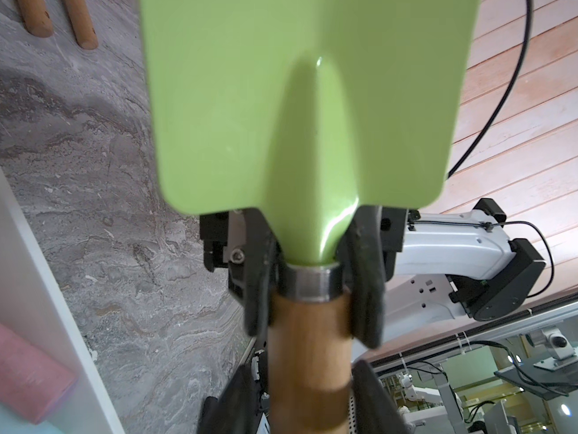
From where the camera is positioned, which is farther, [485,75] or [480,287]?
[485,75]

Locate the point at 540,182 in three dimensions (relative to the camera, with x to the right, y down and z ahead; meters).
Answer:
(0.588, -0.076, 0.662)

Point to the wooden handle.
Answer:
(309, 372)

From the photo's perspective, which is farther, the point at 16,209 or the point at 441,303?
the point at 441,303

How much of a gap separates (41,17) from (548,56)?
90.1 centimetres

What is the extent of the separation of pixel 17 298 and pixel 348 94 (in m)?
0.221

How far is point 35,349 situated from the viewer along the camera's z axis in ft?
0.585

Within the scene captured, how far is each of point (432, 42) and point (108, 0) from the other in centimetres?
61.8

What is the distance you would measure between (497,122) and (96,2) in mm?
808

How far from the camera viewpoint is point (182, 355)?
0.376 meters

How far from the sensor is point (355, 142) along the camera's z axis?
0.063 meters

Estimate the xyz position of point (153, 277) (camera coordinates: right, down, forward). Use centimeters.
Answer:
(-16.3, 6.8, 37.5)

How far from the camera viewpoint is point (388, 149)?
0.063 meters

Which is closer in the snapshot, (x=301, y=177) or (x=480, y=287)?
(x=301, y=177)

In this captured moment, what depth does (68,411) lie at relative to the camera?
0.612 feet

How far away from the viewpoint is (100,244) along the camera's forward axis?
31.9 cm

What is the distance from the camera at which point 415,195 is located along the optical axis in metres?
0.066

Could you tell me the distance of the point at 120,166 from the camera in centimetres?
38.5
